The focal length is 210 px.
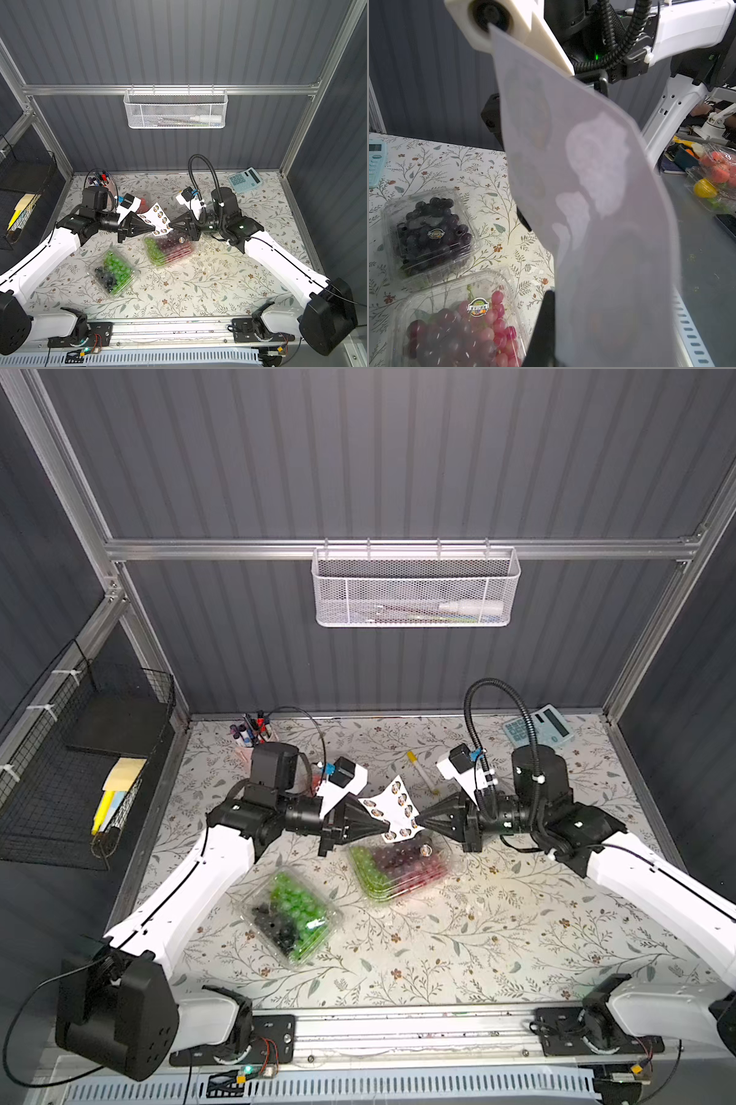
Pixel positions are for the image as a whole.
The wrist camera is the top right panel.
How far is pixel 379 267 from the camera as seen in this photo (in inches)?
14.13

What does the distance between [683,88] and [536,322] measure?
17.31 inches

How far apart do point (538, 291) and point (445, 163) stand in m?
0.441

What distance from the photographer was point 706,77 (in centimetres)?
35.2

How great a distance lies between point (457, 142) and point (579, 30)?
690 millimetres

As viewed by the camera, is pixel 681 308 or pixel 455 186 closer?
pixel 681 308

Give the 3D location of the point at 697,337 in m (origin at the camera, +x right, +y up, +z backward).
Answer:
(0.261, -0.259, -0.368)

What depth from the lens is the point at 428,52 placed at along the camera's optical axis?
599mm

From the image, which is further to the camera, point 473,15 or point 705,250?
point 705,250

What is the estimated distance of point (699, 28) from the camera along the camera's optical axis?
0.281 m

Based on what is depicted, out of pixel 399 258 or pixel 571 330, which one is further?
pixel 399 258

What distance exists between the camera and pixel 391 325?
0.990 ft

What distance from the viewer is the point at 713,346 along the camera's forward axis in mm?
362

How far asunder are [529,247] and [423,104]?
58.2cm

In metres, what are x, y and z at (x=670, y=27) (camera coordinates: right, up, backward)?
(0.146, 0.181, -0.253)

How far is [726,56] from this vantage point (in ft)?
1.063

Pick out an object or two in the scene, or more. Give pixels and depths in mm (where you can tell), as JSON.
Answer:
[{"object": "blueberry box", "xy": [432, 232], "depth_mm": 351}, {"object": "round label", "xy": [478, 307], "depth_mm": 258}, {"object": "sheet", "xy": [594, 196]}]

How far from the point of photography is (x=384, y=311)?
12.35 inches
